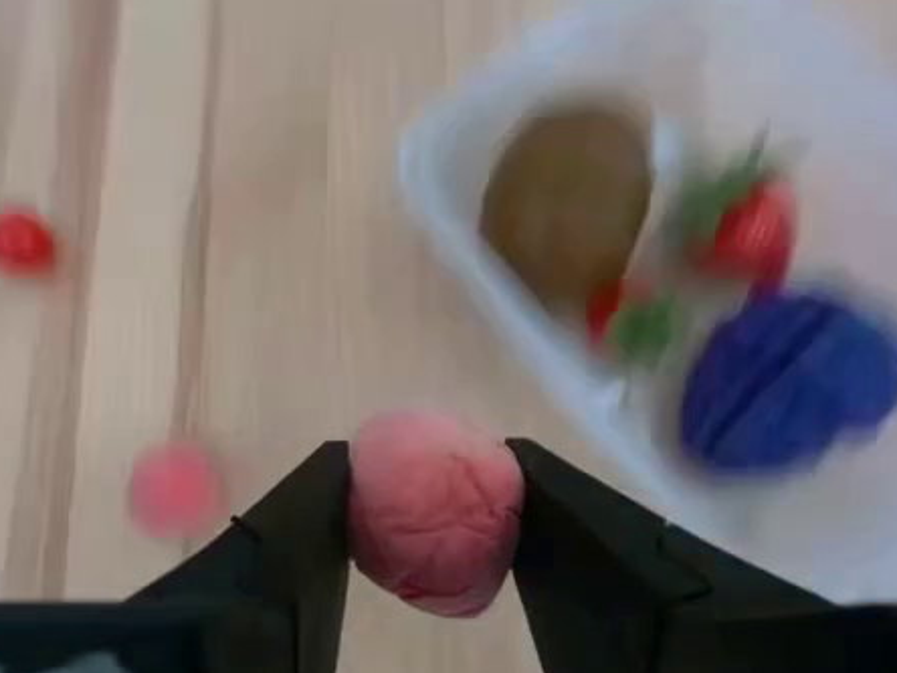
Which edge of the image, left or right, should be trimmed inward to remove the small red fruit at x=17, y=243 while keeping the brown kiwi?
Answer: Left.
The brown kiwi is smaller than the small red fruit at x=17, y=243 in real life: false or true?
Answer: False.
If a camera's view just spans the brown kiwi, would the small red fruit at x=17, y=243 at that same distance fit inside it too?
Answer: Yes.
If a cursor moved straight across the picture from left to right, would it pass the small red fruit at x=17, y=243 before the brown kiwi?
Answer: Yes.
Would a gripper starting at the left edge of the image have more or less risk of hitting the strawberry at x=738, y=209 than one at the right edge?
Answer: Less.
